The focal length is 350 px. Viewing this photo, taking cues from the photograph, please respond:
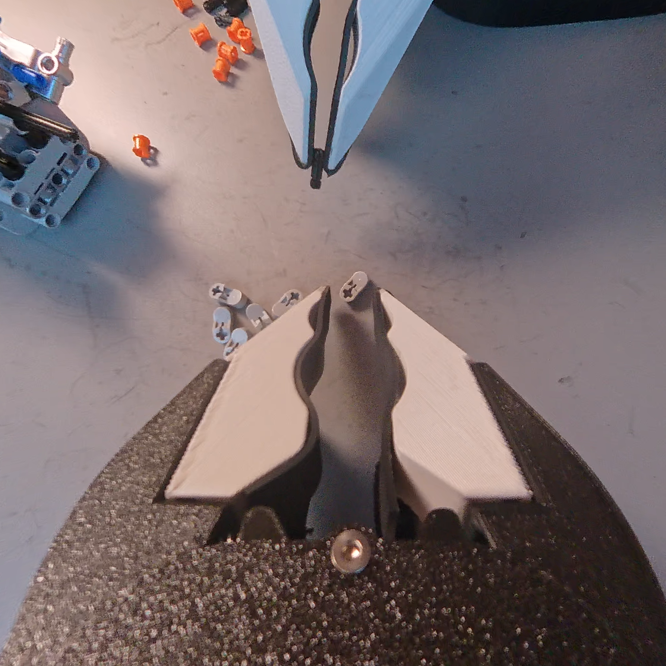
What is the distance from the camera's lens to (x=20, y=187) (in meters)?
0.147

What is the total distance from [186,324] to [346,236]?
84mm

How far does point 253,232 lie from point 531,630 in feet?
0.546

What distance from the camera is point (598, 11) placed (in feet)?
0.616

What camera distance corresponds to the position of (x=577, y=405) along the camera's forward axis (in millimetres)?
148

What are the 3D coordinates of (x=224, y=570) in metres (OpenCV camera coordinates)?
(-0.015, 0.034, 0.051)

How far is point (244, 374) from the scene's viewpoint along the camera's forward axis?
9.4 cm

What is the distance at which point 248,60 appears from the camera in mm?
191

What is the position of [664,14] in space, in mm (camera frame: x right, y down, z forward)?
(198, -191, 192)

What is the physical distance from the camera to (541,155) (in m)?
0.175

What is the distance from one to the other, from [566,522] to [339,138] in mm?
134

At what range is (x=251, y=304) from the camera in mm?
156

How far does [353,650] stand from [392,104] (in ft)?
0.710

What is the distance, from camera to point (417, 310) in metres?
0.160

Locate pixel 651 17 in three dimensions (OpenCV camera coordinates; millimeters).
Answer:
(190, -188, 192)

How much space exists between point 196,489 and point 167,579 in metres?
0.017

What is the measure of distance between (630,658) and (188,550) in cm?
6.2

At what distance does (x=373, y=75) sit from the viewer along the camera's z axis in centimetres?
11.9
